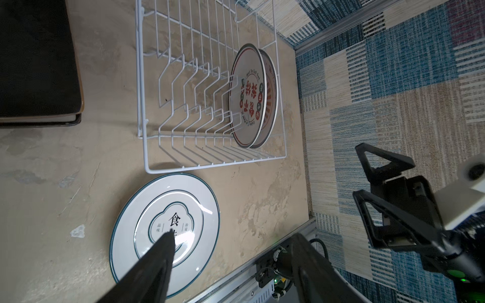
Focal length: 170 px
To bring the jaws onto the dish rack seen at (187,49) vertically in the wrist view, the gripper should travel 0.098 m up.
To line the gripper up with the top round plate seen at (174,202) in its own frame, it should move 0.110 m left and 0.151 m down.
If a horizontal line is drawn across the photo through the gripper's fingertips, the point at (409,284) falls below it.
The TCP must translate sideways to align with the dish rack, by 0.099 m left.
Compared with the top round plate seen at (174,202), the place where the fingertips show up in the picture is lower.
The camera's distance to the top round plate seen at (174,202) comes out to 0.330 m.
